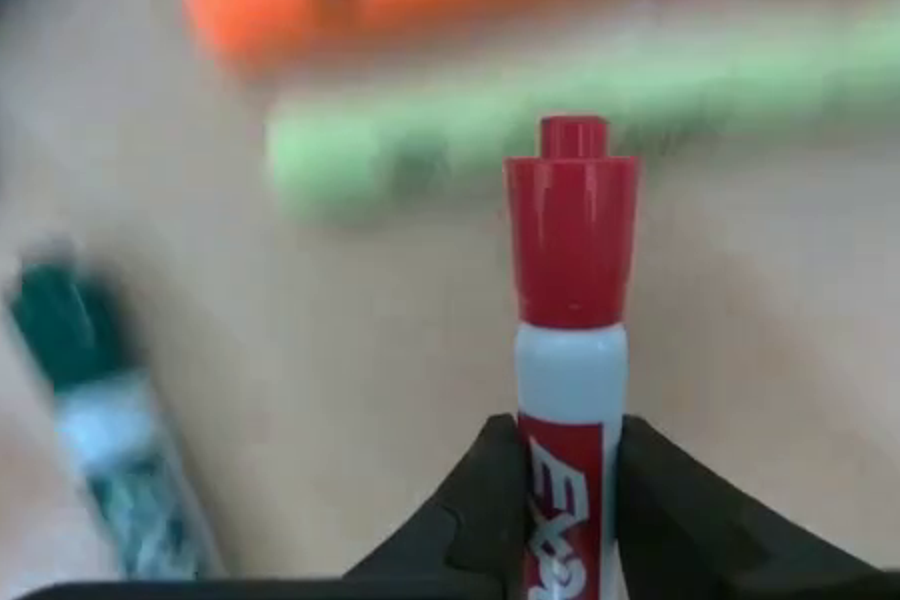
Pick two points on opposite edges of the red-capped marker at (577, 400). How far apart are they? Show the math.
Physical size: about 1.4 cm
Edge pixels: (519, 400), (623, 400)
Size in pixels = 623 - 519 = 104 px
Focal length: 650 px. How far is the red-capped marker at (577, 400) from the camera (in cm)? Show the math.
Distance from the camera = focal length * physical size / size in pixels = 650 * 1.4 / 104 = 8.7 cm
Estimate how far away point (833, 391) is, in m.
0.125
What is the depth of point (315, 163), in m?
0.110
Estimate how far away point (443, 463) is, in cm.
13.4
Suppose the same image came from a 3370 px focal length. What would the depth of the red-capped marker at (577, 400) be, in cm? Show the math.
Distance from the camera = focal length * physical size / size in pixels = 3370 * 1.4 / 104 = 45.4 cm
